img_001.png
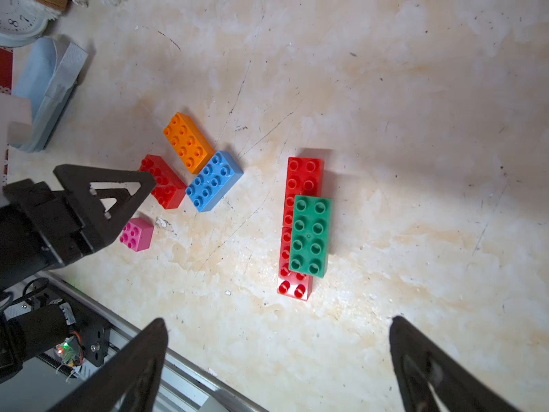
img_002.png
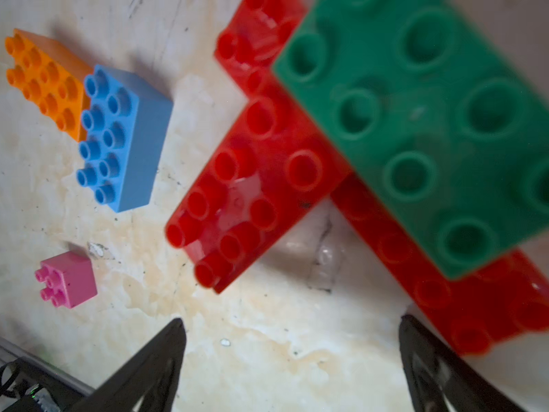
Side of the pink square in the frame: left.
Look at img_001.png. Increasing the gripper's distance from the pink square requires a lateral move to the right.
